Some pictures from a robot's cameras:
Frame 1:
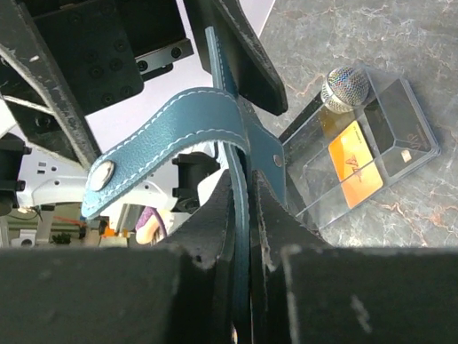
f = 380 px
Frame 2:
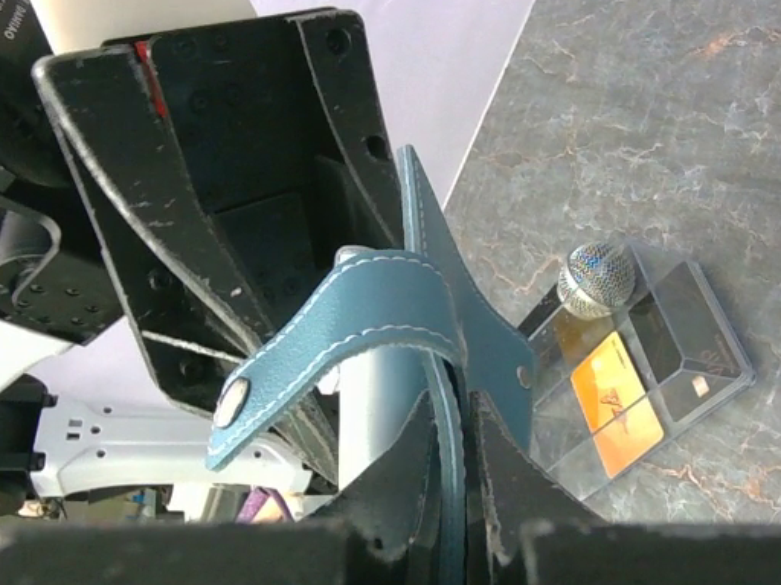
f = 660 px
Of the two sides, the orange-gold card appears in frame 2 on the right.
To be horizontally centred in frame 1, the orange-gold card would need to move left.
